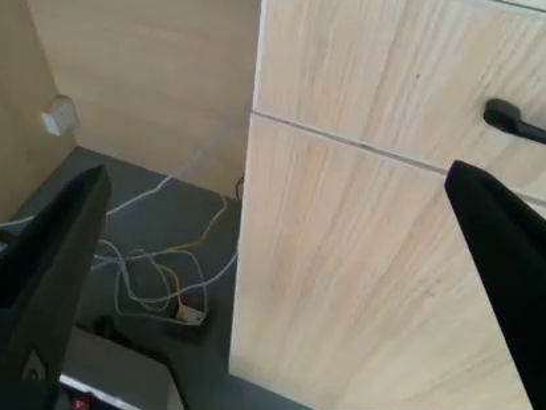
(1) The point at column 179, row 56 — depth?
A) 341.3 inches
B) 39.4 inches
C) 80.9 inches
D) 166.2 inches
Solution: B) 39.4 inches
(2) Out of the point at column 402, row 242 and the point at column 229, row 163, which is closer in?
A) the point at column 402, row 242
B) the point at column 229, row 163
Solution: A) the point at column 402, row 242
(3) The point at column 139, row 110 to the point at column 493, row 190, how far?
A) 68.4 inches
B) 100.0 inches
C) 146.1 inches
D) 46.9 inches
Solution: D) 46.9 inches
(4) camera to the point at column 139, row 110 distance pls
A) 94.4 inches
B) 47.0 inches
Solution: B) 47.0 inches
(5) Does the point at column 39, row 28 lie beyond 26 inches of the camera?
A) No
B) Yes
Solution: B) Yes
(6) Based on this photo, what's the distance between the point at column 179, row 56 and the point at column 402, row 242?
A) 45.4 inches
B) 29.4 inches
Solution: B) 29.4 inches
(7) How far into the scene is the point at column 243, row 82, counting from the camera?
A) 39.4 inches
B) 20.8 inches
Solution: A) 39.4 inches
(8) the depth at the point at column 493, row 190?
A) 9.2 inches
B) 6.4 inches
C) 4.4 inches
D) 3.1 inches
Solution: C) 4.4 inches
